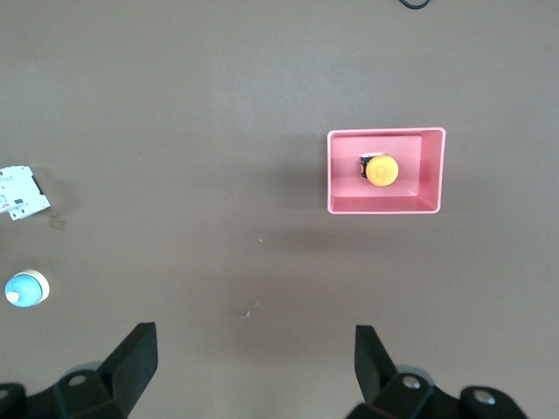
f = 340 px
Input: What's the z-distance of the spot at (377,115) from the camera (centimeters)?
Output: 48.3
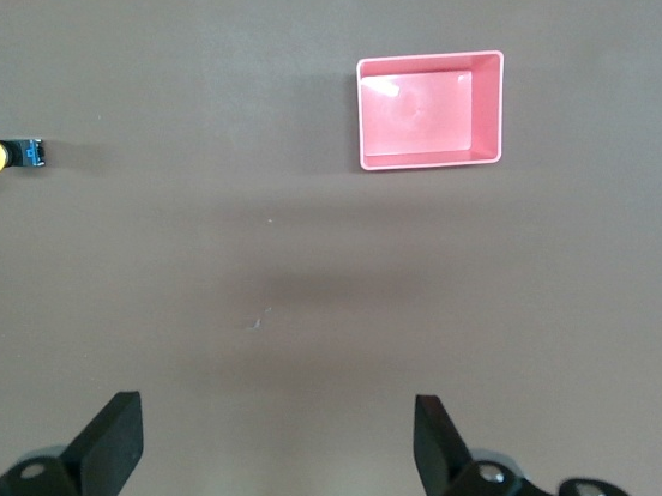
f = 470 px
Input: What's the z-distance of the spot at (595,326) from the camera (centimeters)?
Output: 60.8
